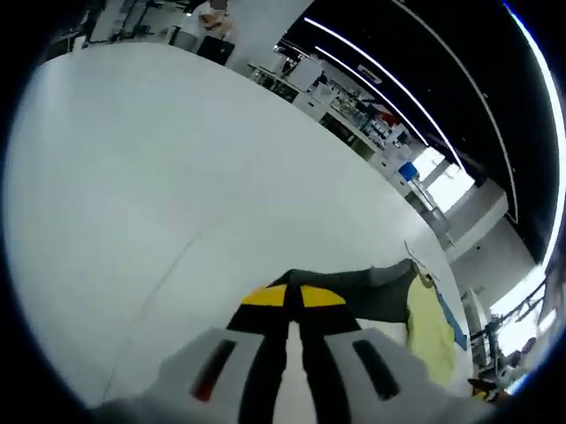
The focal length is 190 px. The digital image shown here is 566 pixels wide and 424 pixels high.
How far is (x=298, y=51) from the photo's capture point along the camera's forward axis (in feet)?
13.197

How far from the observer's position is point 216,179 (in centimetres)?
21.2

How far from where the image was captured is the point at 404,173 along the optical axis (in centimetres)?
235.5

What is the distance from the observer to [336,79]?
17.618 feet

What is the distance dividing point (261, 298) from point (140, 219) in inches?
4.97

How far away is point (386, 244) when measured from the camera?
380mm

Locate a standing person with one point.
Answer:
(212,13)

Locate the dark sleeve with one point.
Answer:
(363, 291)

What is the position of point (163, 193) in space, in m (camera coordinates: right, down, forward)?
(-0.129, -0.013, 0.155)

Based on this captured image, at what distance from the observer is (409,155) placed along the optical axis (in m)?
2.156

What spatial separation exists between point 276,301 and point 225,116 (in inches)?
14.76

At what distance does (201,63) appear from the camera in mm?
599

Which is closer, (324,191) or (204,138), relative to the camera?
(204,138)

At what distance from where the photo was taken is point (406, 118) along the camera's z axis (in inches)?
208.78

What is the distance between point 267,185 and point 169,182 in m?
0.138

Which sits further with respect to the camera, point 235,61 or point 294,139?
point 235,61

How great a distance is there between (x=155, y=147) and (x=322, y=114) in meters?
2.133

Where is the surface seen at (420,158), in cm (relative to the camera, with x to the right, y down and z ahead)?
(505.8, -191.1, 587.7)
